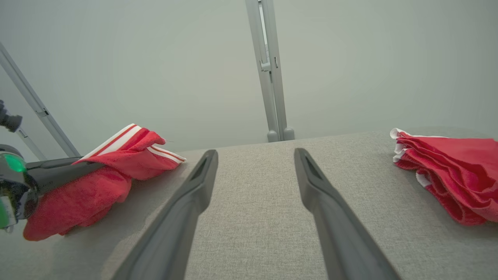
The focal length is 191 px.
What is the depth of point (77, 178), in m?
0.228
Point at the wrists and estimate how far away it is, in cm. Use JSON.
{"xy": [186, 210], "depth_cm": 7.2}
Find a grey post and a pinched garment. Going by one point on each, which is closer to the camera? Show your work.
Grey post: at (275, 78), depth ≈ 66.2 cm
Pinched garment: at (106, 171), depth ≈ 25.4 cm
Comparison: 25.4 < 66.2
Closer to the camera: pinched garment
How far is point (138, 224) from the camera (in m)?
0.292
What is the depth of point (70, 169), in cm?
22.0
